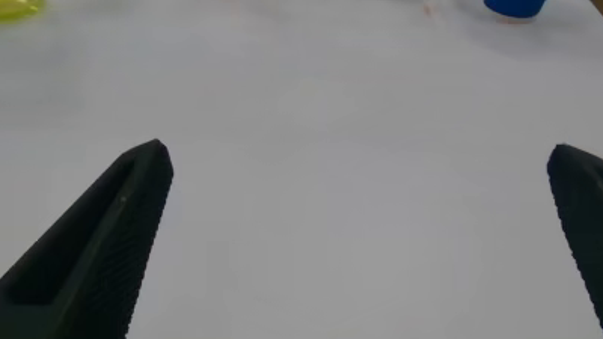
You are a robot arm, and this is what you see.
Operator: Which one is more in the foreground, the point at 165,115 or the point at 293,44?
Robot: The point at 165,115
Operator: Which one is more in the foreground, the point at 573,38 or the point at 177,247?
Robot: The point at 177,247
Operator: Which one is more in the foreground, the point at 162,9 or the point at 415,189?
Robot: The point at 415,189
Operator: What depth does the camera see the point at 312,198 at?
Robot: 30.3 cm
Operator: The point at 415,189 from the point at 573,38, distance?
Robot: 29.2 cm
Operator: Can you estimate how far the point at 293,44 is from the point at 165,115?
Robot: 14.1 cm
